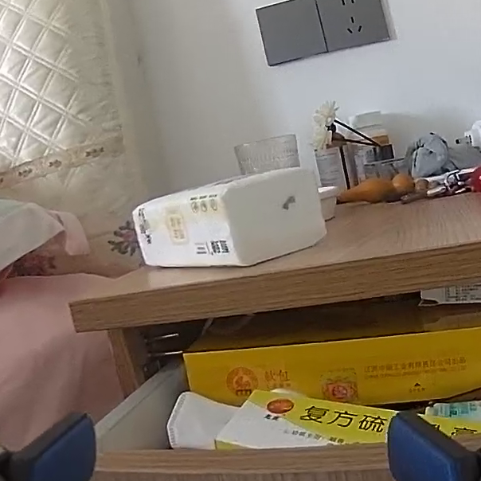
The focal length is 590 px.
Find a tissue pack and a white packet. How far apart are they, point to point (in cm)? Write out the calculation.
Tissue pack: at (232, 217), depth ≈ 39.1 cm
White packet: at (200, 421), depth ≈ 36.7 cm
Gap in the image plane ≈ 13.3 cm
Depth gap = 39.1 - 36.7 = 2.4 cm
Straight-line distance = sqrt(gap in the image plane^2 + depth gap^2) = sqrt(13.3^2 + 2.4^2) = 13.5 cm
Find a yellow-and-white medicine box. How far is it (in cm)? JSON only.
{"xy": [310, 421], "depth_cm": 31.9}
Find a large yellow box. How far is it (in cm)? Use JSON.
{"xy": [376, 356], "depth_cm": 39.3}
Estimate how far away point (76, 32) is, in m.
0.741
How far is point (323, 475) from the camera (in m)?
0.176
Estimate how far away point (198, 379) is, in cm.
42.8
